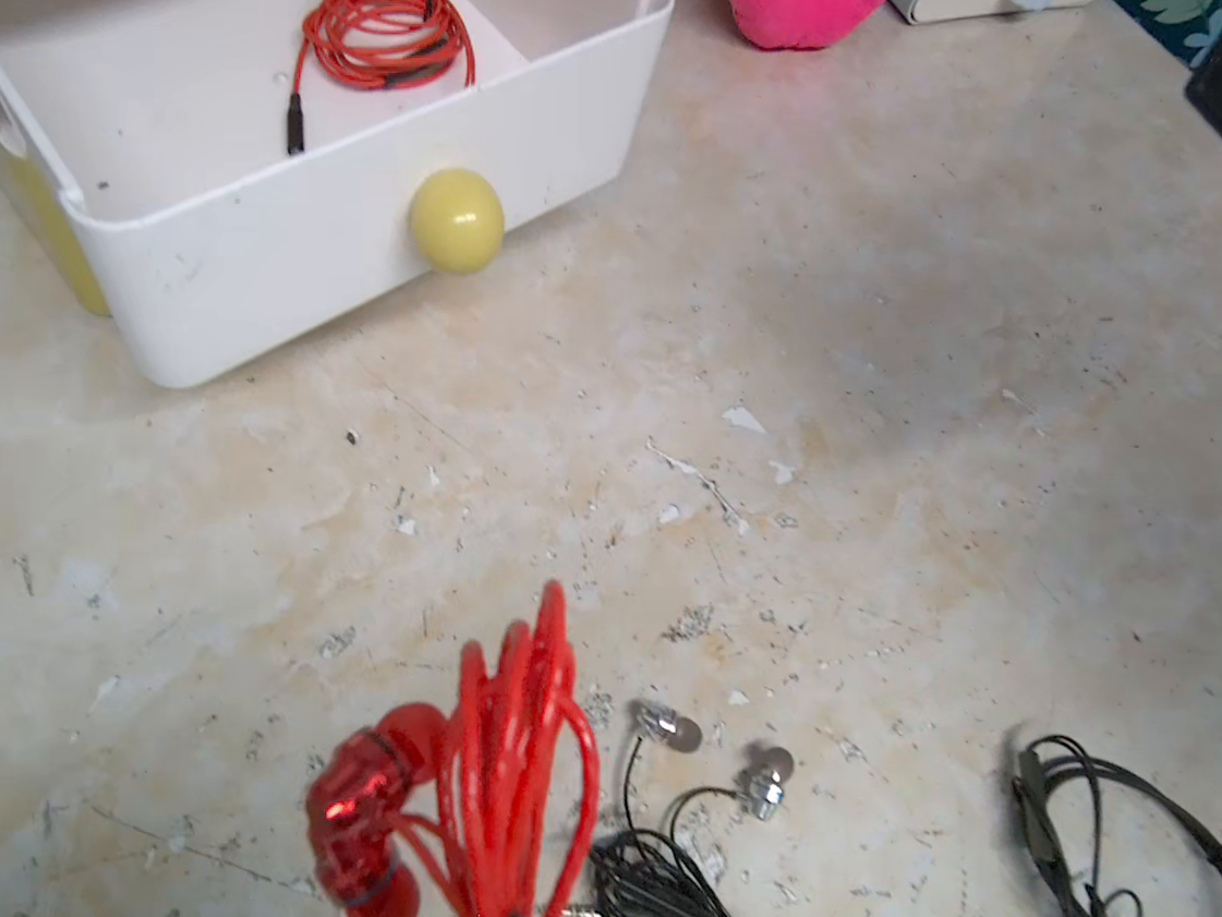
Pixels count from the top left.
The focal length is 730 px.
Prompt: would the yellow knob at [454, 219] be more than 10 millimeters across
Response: yes

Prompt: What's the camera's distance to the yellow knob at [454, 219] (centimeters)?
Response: 22.4 centimeters

